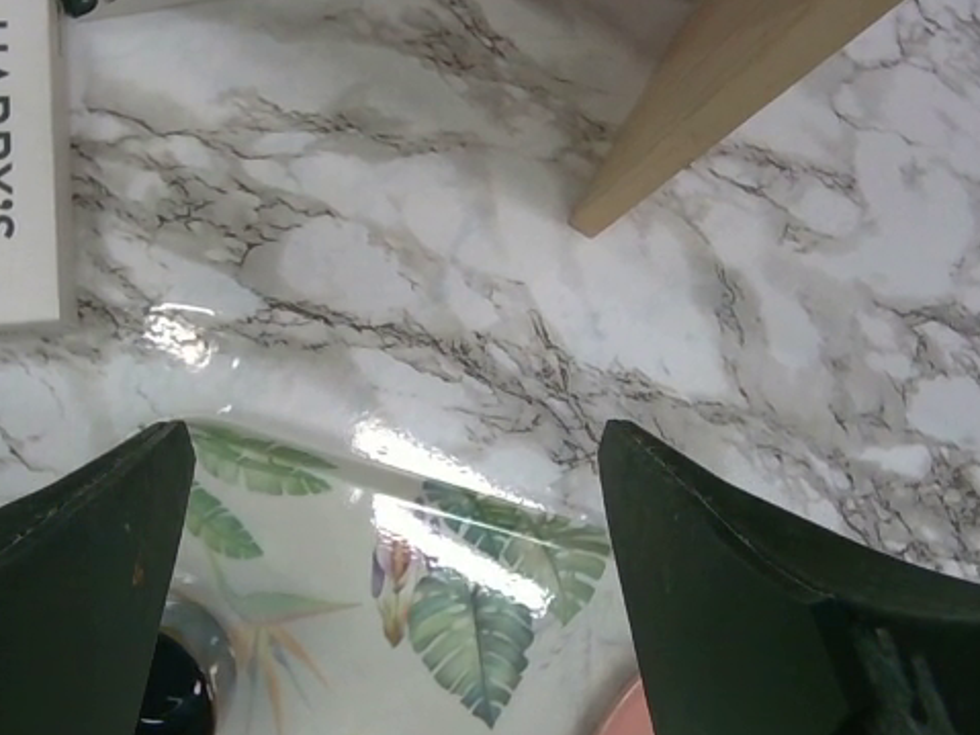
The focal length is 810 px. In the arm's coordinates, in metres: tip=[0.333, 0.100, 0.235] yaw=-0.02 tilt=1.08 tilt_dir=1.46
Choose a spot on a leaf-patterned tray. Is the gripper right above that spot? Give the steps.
Leaf-patterned tray: at (430, 629)
Where the gripper would land: (332, 478)
Gap right in the image: about 0.044 m
Gap up in the image: about -0.066 m
Image right, in the arm's axes = (cos(yaw), sin(yaw)) = (cos(-0.02), sin(-0.02)) = (1.000, -0.020)
Image up, in the arm's axes = (-sin(yaw), cos(yaw)) = (0.020, 1.000)
Move = gap right * image right + gap up * image up = 0.044 * (1.000, -0.020) + (-0.066) * (0.020, 1.000) = (0.043, -0.067) m
Goal = tip + move = (0.333, 0.100) + (0.043, -0.067) = (0.376, 0.033) m
Distance to move = sqrt(0.043^2 + (-0.067)^2) = 0.080 m
Lined up (within 0.02 m)? 0.080 >= 0.02, so no
